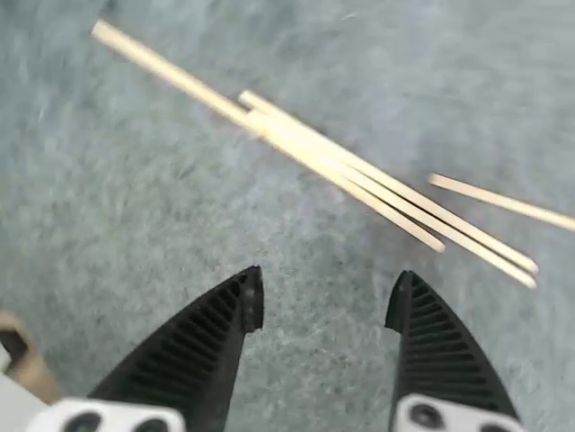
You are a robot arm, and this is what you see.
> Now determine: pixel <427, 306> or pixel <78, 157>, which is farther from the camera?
pixel <78, 157>
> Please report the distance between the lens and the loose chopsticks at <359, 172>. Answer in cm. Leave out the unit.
20.6
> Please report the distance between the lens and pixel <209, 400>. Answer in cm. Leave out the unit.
8.7
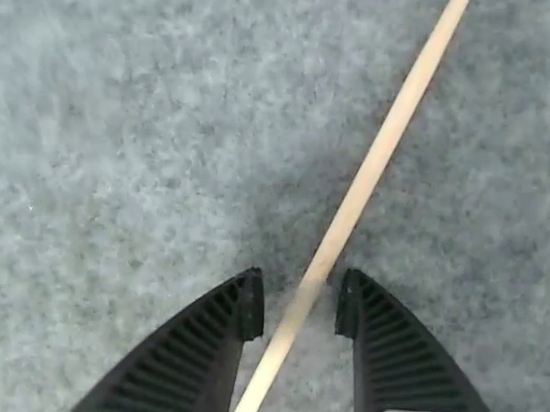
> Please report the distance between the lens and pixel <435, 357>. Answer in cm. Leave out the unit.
9.5
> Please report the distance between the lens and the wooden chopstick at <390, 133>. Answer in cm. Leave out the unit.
13.6
